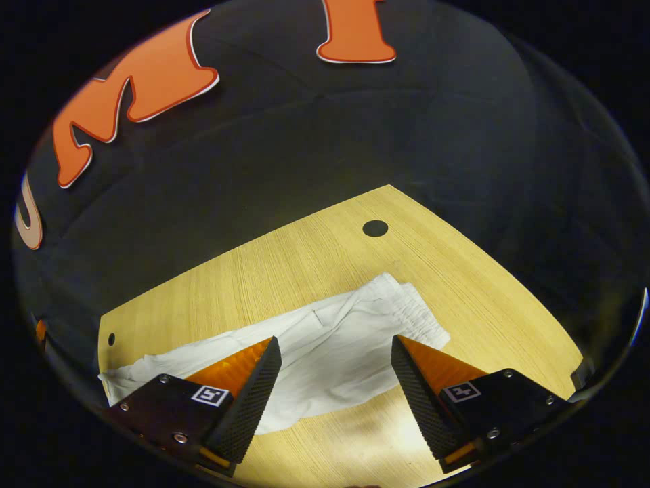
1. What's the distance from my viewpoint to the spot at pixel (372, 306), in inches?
Roughly 12.0 in
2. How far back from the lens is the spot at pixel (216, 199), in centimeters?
Roughly 39.4 cm
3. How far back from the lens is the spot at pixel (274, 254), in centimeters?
Roughly 45.9 cm
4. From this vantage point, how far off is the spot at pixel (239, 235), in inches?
Roughly 19.2 in
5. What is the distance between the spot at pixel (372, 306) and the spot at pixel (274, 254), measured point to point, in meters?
Roughly 0.250 m
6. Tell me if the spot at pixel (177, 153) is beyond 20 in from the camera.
Nope
